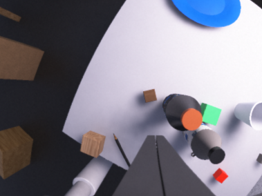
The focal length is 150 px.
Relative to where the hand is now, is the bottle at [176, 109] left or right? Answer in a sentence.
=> In the photo, the bottle at [176, 109] is found to the right of the gripper.
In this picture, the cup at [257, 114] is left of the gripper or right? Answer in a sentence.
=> Horizontally, the cup at [257, 114] is offset from the gripper to the right.
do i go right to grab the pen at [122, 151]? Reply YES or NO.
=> NO.
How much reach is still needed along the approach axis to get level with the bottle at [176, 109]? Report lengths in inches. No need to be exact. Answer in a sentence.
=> Only counting the approach direction, the bottle at [176, 109] is forward of the fingertip plane by 4 inches.
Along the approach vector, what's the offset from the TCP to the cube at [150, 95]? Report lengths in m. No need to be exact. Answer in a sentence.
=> For the fingertips to be even with the cube at [150, 95], the arm must advance 0.24 metres.
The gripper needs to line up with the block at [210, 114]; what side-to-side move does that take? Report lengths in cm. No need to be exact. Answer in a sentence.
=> The arm's lateral step to align the jaws with the block at [210, 114] is 15 centimetres right.
